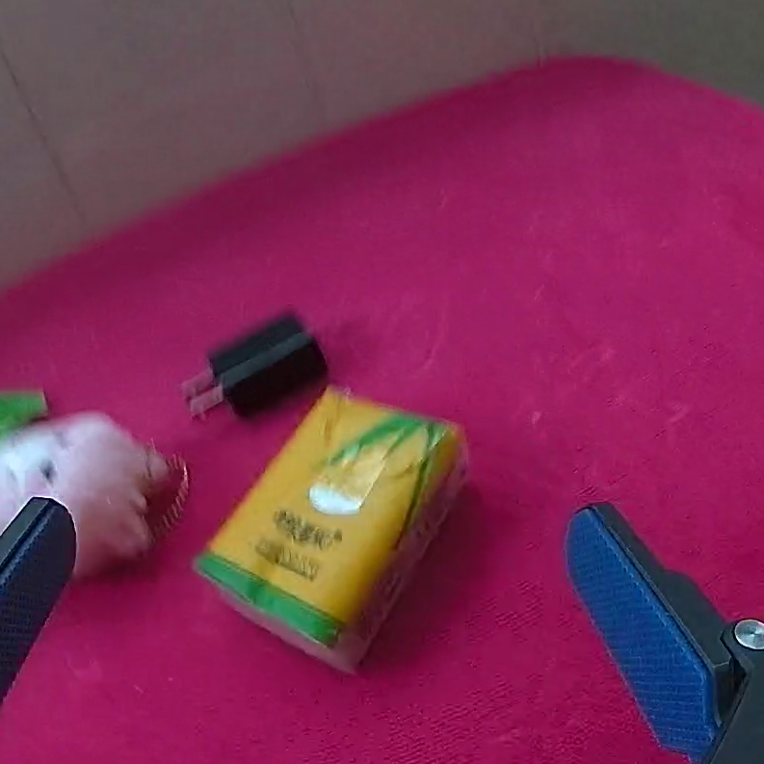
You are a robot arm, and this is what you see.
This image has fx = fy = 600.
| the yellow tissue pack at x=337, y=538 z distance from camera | 151 mm |
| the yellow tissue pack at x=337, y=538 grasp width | 52 mm |
